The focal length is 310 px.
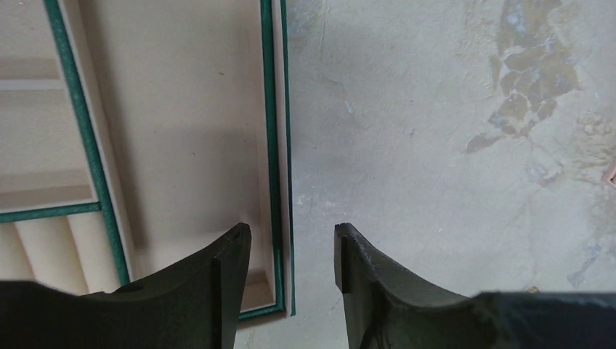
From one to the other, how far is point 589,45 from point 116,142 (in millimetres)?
337

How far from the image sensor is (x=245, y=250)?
131mm

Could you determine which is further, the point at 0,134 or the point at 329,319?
the point at 329,319

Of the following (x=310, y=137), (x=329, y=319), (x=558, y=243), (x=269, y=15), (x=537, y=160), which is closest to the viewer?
(x=269, y=15)

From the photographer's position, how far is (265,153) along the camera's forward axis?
140 mm

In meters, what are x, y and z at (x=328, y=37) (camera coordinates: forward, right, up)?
(0.179, 0.009, 0.081)

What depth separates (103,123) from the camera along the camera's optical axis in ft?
0.410

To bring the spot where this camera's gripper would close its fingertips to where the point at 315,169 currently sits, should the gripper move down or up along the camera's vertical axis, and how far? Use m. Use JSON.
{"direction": "up", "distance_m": 0.030}

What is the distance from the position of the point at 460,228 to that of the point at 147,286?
0.252 meters

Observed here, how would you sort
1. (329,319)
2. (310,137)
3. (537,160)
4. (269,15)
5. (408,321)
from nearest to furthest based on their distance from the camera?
(408,321)
(269,15)
(310,137)
(329,319)
(537,160)

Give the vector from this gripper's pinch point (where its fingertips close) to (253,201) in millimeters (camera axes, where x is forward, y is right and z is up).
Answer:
(11, -23, 13)

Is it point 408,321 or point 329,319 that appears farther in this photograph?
point 329,319

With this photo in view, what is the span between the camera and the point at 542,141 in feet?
0.862

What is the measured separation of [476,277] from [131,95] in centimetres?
30.9

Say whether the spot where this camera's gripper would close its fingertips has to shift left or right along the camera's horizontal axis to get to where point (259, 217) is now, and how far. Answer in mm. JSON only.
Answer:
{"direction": "left", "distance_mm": 20}

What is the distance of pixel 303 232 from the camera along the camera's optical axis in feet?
0.705

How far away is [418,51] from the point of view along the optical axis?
200 mm

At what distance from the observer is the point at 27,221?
0.123 m

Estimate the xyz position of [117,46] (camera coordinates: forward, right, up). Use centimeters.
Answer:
(12.0, -7.6, 5.1)

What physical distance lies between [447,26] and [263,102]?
14.5 centimetres

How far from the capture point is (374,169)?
8.56 inches

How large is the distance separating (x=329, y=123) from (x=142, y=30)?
0.360ft

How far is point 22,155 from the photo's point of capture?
128 mm

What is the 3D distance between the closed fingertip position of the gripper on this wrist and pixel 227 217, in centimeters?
3.7

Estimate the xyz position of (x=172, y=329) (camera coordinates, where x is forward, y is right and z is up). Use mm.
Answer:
(63, -29, -31)

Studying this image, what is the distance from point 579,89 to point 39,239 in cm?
37.2
